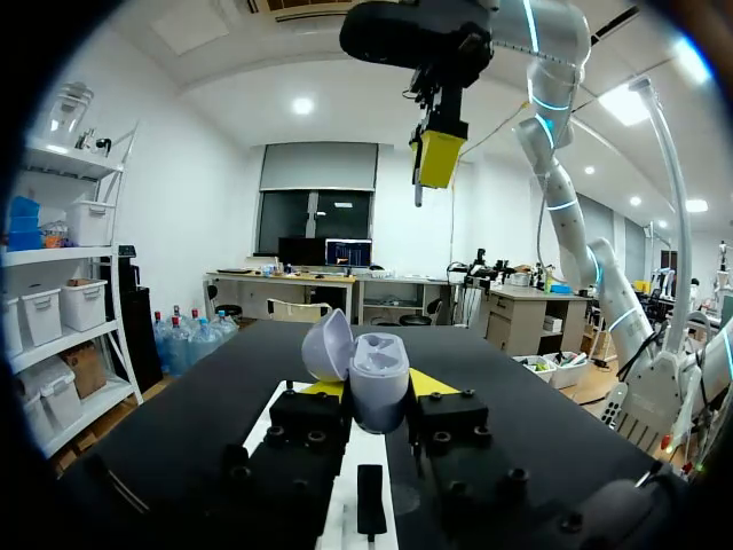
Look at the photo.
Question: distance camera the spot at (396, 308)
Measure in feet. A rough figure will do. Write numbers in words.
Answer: nine feet

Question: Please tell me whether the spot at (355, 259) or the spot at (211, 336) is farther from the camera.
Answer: the spot at (355, 259)

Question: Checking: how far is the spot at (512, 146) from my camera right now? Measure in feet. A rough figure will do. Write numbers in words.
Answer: seven feet

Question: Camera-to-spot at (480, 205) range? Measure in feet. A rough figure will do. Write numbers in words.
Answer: nine feet

